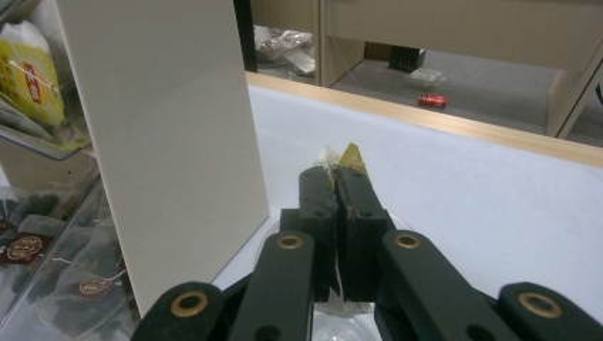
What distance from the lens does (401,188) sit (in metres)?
0.281

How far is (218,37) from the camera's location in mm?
158

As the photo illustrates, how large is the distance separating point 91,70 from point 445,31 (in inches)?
58.19

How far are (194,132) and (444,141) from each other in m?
0.268

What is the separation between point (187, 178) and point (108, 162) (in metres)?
0.045

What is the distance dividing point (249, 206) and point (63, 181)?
0.136 metres

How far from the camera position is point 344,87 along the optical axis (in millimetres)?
1813

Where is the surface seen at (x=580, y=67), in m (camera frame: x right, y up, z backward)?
(1.046, 0.385, -1.148)

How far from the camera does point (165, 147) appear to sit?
150mm

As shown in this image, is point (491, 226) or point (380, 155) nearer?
point (491, 226)

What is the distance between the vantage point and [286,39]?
7.303ft

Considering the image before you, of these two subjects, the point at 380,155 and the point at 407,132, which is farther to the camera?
the point at 407,132

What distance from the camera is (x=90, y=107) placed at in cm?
11.5

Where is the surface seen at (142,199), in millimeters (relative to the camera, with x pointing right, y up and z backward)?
(-76, -14, -148)

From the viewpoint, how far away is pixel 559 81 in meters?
1.495

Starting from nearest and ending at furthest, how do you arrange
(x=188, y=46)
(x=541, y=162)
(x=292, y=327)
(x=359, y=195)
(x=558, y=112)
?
(x=292, y=327) < (x=359, y=195) < (x=188, y=46) < (x=541, y=162) < (x=558, y=112)

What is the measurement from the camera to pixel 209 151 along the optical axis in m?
0.177
